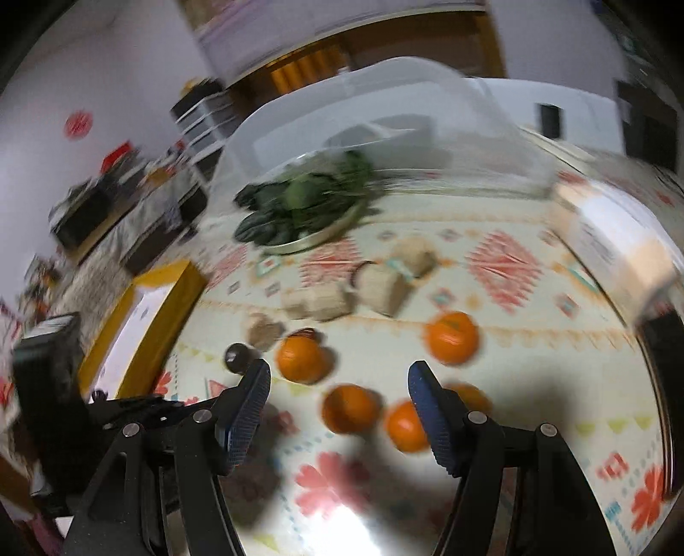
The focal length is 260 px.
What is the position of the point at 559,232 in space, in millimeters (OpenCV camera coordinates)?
(218, -62, 183)

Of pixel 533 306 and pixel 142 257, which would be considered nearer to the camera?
pixel 533 306

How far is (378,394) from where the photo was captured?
6.64 inches

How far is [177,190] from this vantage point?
130.9cm

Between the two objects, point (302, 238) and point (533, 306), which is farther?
point (302, 238)

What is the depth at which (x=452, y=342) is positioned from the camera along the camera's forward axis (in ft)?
0.484

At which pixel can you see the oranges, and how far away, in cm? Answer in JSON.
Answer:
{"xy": [349, 409], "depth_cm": 14.2}

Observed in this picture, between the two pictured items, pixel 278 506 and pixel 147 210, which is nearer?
pixel 278 506

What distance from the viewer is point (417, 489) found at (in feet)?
0.383

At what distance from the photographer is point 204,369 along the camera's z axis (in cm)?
24.1

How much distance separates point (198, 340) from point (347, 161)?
290mm

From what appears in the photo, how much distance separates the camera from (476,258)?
0.218 metres

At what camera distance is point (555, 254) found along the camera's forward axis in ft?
0.602

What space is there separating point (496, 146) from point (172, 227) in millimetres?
660

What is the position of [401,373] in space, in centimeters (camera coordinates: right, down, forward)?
(4.5, 5.4, 17.3)

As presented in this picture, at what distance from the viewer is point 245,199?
0.376m

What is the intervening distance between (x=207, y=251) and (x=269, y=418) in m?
0.366

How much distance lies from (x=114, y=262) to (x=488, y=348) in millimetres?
1260
